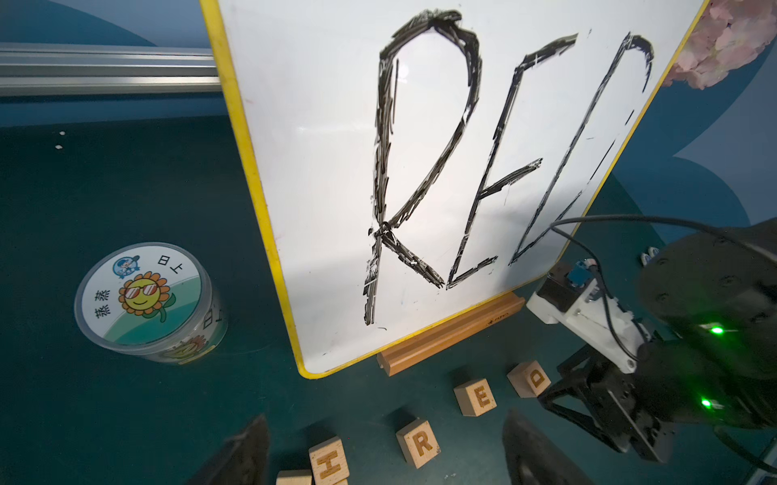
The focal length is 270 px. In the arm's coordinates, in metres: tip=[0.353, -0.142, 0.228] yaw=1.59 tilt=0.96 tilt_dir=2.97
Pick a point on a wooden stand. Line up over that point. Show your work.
Wooden stand: at (419, 347)
Spot straight below the gripper: (329, 412)
Error right in the image ≈ 0.080 m
Error up in the image ≈ 0.054 m
Image right, in the arm's axes = (cos(yaw), sin(yaw)) = (cos(1.59), sin(1.59)) = (-0.019, 1.000)
Image up, in the arm's axes = (-sin(yaw), cos(yaw)) = (-1.000, -0.019)
Move = error right × image right + error up × image up = 0.080 × (-0.019, 1.000) + 0.054 × (-1.000, -0.019) = (-0.056, 0.079) m
Goal = tip + move = (0.353, -0.142) + (-0.056, 0.079) = (0.297, -0.063) m
Distance to move = √((-0.056)² + 0.079²) = 0.097 m
Lined up to begin with (within 0.02 m)? 0.097 ≥ 0.02, so no
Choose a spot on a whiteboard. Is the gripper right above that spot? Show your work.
Whiteboard: at (433, 127)
Spot straight below the gripper: (329, 412)
Error right in the image ≈ 0.028 m
Error up in the image ≈ 0.137 m
Image right, in the arm's axes = (cos(yaw), sin(yaw)) = (cos(1.59), sin(1.59)) = (-0.019, 1.000)
Image up, in the arm's axes = (-sin(yaw), cos(yaw)) = (-1.000, -0.019)
Move = error right × image right + error up × image up = 0.028 × (-0.019, 1.000) + 0.137 × (-1.000, -0.019) = (-0.138, 0.025) m
Goal = tip + move = (0.353, -0.142) + (-0.138, 0.025) = (0.215, -0.117) m
Distance to move = √((-0.138)² + 0.025²) = 0.140 m
Lined up (within 0.02 m)? 0.140 ≥ 0.02, so no
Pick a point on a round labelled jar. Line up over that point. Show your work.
Round labelled jar: at (149, 312)
Spot straight below the gripper: (329, 412)
Error right in the image ≈ -0.145 m
Error up in the image ≈ 0.064 m
Image right, in the arm's axes = (cos(yaw), sin(yaw)) = (cos(1.59), sin(1.59)) = (-0.019, 1.000)
Image up, in the arm's axes = (-sin(yaw), cos(yaw)) = (-1.000, -0.019)
Move = error right × image right + error up × image up = -0.145 × (-0.019, 1.000) + 0.064 × (-1.000, -0.019) = (-0.061, -0.146) m
Goal = tip + move = (0.353, -0.142) + (-0.061, -0.146) = (0.292, -0.288) m
Distance to move = √((-0.061)² + (-0.146)²) = 0.158 m
Lined up to begin with (within 0.02 m)? 0.158 ≥ 0.02, so no
